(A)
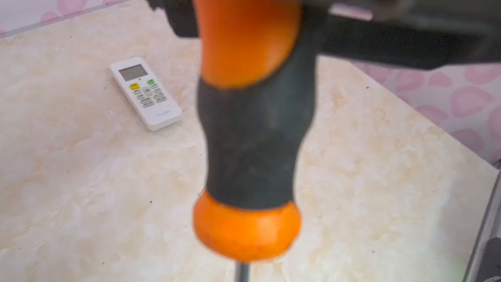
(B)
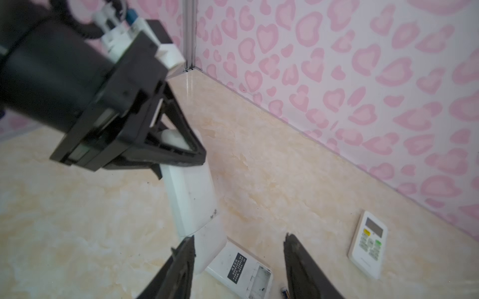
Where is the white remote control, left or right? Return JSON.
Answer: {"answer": "right"}
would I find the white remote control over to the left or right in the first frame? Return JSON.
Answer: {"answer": "left"}
